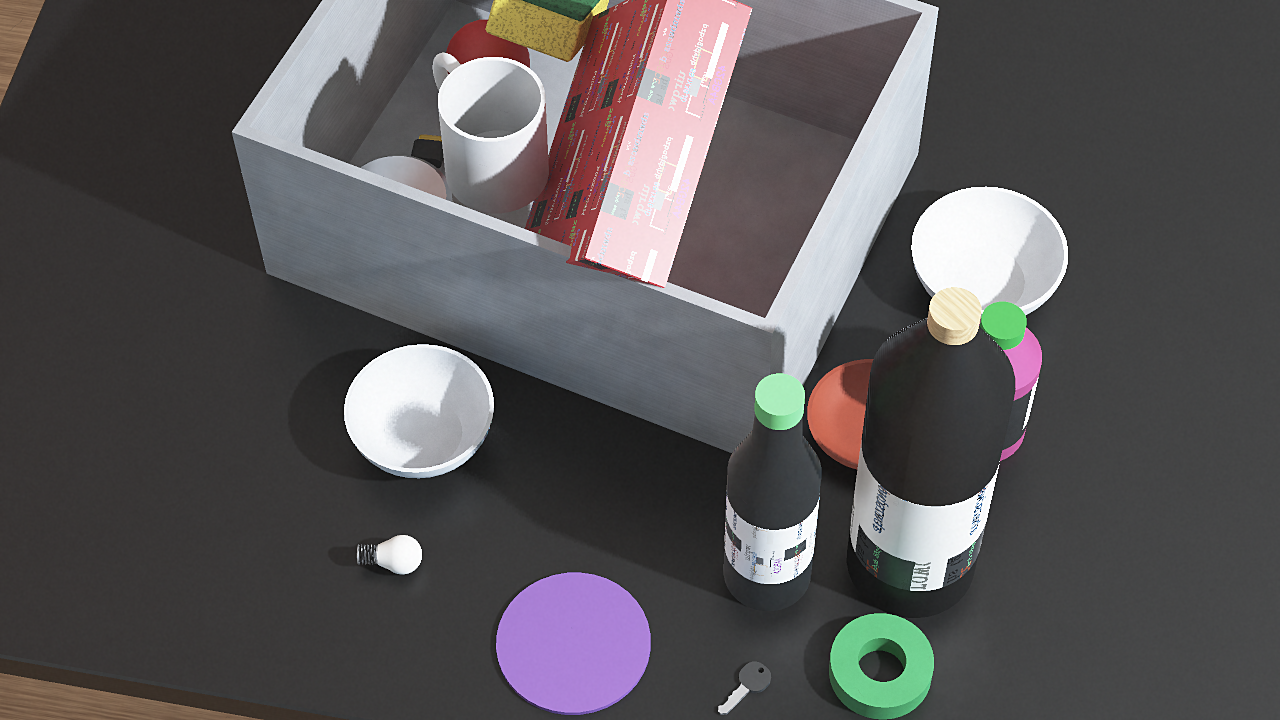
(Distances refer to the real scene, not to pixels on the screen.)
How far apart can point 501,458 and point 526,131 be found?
0.24 meters

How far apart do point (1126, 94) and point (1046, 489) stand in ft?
1.19

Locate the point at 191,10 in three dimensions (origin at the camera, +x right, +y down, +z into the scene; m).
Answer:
(-0.358, -0.279, 1.938)

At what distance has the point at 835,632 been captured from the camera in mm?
1637

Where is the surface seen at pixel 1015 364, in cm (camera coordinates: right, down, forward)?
(25.0, 0.3, 162.0)

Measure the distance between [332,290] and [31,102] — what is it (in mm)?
311

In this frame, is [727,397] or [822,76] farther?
[822,76]

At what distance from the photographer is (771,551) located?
1574mm

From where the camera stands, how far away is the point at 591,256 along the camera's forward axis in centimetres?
156.7

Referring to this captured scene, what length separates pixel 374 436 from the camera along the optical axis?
171.3 centimetres

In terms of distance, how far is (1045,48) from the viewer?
6.259 ft

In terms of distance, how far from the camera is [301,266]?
1768mm

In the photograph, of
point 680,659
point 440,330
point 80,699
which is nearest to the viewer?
point 680,659

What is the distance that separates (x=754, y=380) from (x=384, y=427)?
0.28 m

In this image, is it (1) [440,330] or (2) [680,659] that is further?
(1) [440,330]

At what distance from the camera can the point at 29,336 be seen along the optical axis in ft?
5.82

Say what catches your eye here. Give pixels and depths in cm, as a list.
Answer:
- plug [429,149]: 184.2 cm
- bulb [392,554]: 164.5 cm

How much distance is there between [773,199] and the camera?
182.8 centimetres
